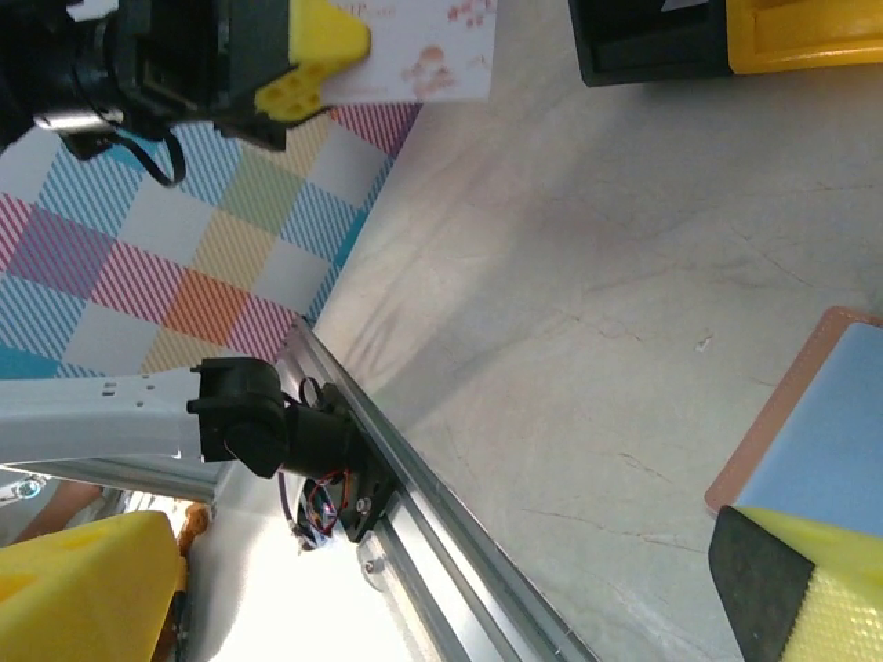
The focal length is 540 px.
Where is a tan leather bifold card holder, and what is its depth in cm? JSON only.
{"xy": [722, 495], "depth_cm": 24.3}
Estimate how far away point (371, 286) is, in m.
0.627
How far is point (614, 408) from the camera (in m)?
0.308
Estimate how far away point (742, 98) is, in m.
0.314
